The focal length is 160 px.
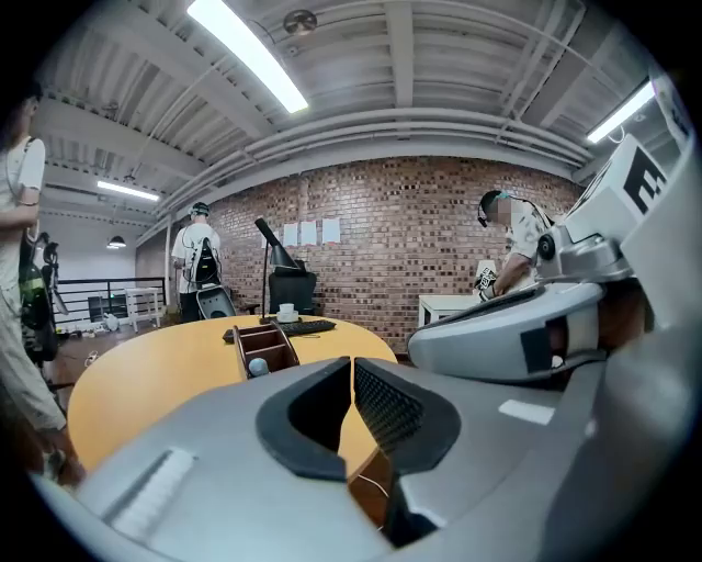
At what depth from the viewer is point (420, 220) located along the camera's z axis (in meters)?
1.716

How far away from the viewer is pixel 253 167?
2.149 meters

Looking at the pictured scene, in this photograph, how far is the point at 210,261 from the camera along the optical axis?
50.56 inches

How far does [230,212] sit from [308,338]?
2921 millimetres

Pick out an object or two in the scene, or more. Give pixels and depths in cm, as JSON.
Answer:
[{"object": "box", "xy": [261, 350], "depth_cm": 29.8}]

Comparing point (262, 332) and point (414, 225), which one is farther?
point (414, 225)

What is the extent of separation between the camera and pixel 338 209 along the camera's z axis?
1928 mm

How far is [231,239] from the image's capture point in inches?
92.39

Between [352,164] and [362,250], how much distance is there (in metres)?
1.156

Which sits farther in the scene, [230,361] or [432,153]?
[432,153]

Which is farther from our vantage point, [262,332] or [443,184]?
[443,184]

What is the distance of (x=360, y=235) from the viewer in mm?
1872

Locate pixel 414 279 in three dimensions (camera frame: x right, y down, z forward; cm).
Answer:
(68.8, 1.3, 174.9)

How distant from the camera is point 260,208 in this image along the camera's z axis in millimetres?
2202

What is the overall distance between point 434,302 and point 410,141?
2.008 metres

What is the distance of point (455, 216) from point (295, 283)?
1.914 meters

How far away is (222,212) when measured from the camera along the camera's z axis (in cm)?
241.6

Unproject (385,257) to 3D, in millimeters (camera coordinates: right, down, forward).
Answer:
(382, -232, 1814)
